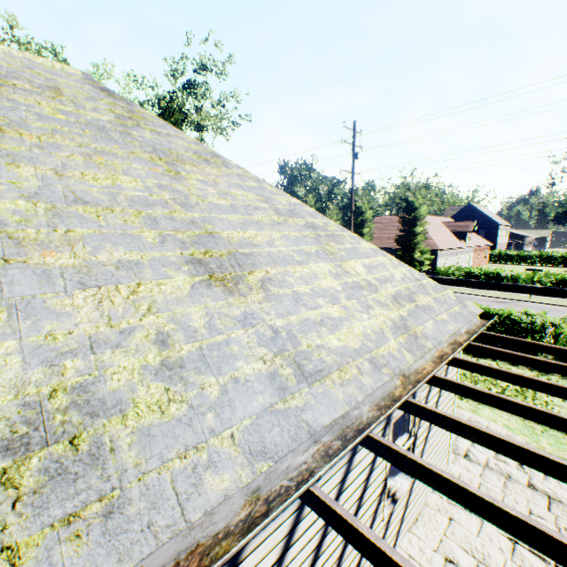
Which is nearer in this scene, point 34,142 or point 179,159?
point 34,142

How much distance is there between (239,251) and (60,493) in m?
2.54

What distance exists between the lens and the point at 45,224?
2420 millimetres

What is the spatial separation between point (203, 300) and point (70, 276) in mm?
1017

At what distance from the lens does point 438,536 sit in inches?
186

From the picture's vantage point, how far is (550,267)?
43812mm

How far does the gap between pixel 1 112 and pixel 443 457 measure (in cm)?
901

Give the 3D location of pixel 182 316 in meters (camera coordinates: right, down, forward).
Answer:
(-0.84, 0.28, 2.38)

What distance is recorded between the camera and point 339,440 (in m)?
2.38

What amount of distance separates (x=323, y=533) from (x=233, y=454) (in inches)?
79.5

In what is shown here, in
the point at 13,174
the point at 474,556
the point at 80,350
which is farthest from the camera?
the point at 474,556

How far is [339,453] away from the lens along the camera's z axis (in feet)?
7.36

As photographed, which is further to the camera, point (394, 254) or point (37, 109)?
point (394, 254)

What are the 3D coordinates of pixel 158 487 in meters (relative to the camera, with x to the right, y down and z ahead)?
(-0.68, 1.10, 1.53)

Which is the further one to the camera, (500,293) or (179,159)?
(500,293)

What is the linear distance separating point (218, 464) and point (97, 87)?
629 centimetres

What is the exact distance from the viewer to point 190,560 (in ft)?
4.93

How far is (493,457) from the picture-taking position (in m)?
6.41

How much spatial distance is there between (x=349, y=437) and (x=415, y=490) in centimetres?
371

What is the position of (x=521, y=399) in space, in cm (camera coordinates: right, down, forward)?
(726, 353, 866)

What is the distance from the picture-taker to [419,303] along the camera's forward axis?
4605mm

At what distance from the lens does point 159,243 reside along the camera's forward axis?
288 centimetres

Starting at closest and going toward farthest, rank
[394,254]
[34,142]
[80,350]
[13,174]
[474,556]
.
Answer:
[80,350]
[13,174]
[34,142]
[474,556]
[394,254]
